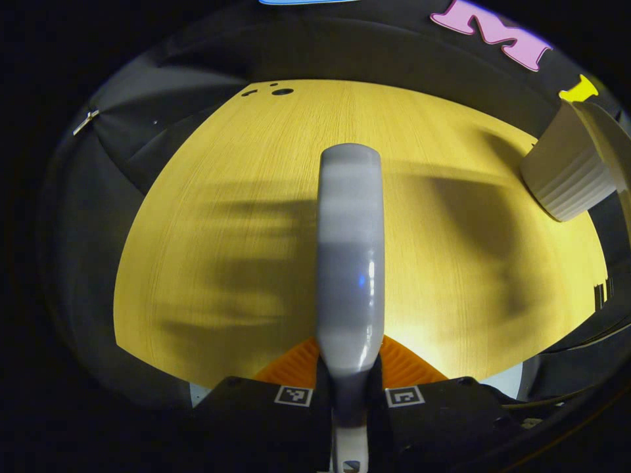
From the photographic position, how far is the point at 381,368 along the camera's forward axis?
0.247 feet

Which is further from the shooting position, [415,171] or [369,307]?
[415,171]

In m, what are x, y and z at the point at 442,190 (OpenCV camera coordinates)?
(0.153, -0.066, 0.219)

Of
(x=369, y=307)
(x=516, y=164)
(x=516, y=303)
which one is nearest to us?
(x=369, y=307)

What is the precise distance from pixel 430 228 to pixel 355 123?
0.735 ft

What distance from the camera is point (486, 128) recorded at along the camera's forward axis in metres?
0.31

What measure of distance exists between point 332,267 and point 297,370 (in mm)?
59

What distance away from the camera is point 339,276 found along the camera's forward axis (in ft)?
0.29

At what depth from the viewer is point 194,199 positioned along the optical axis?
8.93 inches

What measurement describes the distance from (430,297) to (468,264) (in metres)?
0.06

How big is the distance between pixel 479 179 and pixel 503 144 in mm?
219

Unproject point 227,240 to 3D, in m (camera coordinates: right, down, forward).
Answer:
(-0.089, 0.004, 0.199)

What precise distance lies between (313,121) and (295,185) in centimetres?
15.8

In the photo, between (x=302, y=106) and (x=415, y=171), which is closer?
(x=415, y=171)

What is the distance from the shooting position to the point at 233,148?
0.880 feet

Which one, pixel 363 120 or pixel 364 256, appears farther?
pixel 363 120

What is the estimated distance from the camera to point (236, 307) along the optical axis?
6.68 inches

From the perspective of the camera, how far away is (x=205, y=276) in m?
0.18

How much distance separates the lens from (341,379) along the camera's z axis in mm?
78

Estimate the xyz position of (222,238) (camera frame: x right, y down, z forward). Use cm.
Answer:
(-9.6, 0.1, 20.1)

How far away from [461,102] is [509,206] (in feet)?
1.40

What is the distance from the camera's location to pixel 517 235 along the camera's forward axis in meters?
0.18

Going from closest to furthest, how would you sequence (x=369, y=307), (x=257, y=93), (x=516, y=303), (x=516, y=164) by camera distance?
(x=369, y=307) < (x=516, y=303) < (x=516, y=164) < (x=257, y=93)
